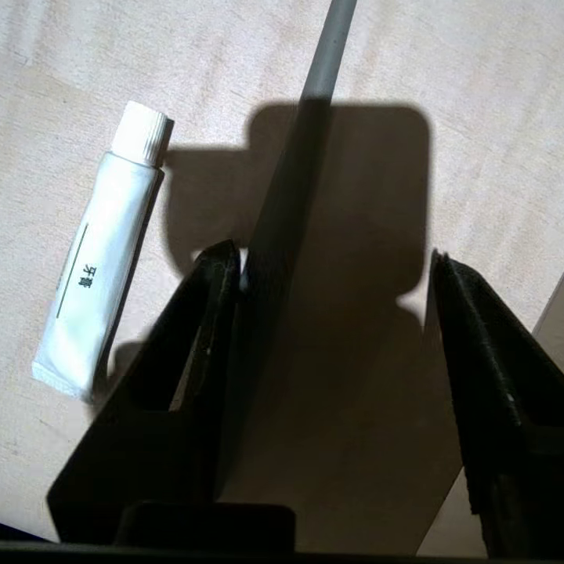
**Question:** What is the maximum extent of the small white tube? Roughly is fine.
**Answer:** 7 centimeters

**Question:** distance from camera to the small white tube? Roughly is fine.
**Answer:** 12 centimeters

